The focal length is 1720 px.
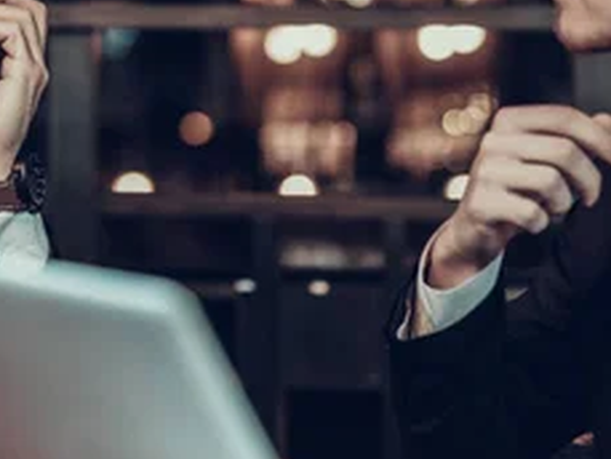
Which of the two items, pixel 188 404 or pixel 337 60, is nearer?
pixel 188 404

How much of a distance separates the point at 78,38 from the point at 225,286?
1.68 feet

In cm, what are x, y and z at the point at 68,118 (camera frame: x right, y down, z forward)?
(-40, -18, 285)

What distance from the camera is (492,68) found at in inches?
288

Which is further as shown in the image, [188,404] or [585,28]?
[585,28]

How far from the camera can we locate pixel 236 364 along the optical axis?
2953 mm

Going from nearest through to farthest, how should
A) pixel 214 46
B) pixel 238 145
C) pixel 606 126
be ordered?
pixel 606 126, pixel 238 145, pixel 214 46

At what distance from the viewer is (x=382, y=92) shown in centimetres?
744

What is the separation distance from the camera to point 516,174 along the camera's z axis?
1.58 m

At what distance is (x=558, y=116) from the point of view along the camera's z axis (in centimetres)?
158

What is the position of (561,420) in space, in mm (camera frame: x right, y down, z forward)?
(270, 201, 1868)

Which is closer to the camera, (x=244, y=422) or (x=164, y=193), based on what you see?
(x=244, y=422)

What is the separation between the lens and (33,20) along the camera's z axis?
2.33 metres

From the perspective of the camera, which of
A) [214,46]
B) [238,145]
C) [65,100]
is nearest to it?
[65,100]

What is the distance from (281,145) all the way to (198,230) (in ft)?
2.49

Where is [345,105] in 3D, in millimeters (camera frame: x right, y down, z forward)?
(172, -534, 7404)

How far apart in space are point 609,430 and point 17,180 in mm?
886

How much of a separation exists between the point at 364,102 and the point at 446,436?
5746 mm

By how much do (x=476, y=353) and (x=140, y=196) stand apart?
4.22ft

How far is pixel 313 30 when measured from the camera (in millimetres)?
6869

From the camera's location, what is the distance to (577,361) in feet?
6.18

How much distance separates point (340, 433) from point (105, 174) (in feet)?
12.6
